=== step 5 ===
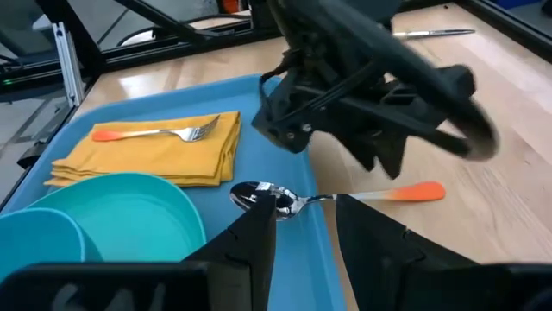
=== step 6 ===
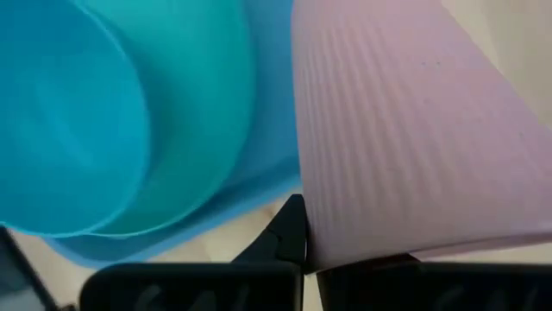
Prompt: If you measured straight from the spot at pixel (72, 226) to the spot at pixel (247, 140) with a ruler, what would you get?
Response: 127 millimetres

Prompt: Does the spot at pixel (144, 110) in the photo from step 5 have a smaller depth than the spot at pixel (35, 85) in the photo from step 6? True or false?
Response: false

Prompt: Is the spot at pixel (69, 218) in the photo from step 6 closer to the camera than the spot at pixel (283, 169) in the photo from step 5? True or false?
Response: true

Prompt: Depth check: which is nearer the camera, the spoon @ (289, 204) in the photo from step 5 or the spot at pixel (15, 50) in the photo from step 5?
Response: the spoon @ (289, 204) in the photo from step 5

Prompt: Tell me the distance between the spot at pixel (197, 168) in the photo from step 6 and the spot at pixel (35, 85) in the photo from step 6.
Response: 117 millimetres

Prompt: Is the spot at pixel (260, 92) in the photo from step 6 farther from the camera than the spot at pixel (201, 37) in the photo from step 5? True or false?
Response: false

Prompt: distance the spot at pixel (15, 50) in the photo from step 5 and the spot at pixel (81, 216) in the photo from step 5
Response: 2193 millimetres

